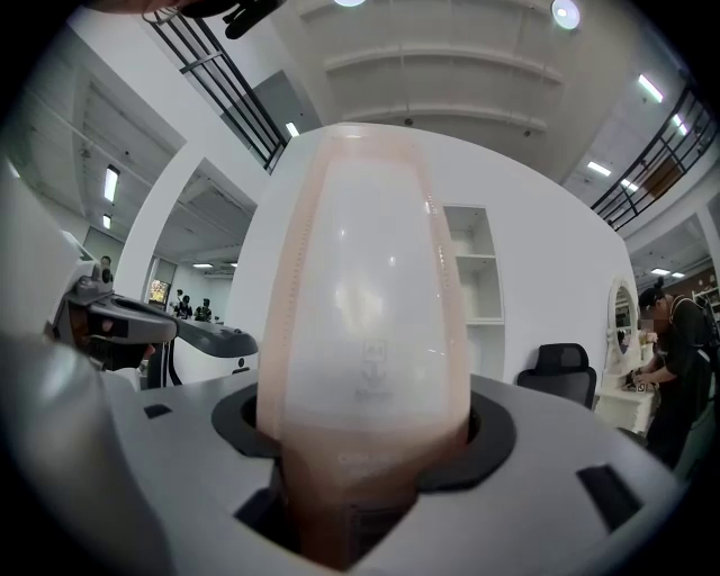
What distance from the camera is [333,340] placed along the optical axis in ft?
0.224

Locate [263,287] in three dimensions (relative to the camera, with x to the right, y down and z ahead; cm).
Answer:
(-79.1, 1.3, 126.2)

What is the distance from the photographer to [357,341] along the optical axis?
69 mm

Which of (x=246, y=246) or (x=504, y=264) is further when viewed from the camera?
(x=246, y=246)

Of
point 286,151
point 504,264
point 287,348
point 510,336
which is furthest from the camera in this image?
point 286,151

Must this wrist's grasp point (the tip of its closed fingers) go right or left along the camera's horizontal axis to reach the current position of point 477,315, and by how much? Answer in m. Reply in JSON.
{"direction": "right", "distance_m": 0.653}

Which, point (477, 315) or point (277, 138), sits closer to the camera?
point (477, 315)

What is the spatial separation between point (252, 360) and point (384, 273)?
1198 millimetres

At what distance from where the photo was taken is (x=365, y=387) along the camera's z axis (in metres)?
0.063

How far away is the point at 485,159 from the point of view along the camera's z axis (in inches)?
42.79

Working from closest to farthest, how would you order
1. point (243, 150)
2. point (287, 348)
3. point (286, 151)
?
point (287, 348)
point (243, 150)
point (286, 151)

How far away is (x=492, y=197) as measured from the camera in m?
0.978

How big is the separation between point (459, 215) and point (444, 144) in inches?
40.01

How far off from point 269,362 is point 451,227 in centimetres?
115.7

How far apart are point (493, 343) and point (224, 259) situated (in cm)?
481.3

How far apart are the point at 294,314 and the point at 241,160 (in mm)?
2165

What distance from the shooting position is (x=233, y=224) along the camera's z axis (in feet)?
6.535

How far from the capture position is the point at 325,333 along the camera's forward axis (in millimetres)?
69

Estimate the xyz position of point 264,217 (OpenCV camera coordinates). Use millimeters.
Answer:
(-966, -679, 1497)

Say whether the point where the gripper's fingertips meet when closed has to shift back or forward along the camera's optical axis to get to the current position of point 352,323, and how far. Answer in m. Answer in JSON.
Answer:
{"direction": "back", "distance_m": 0.035}

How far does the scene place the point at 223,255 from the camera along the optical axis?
3.186 metres

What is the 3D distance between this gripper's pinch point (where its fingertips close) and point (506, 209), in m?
1.437

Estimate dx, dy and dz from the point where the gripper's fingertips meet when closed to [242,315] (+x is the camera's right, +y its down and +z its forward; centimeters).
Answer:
(-100.1, 19.8, 114.8)

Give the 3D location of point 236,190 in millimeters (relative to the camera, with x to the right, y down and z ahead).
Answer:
(-1290, -982, 1388)

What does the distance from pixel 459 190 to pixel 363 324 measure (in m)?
1.405

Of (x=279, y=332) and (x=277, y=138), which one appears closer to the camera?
(x=279, y=332)

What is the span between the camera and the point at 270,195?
1.588 meters
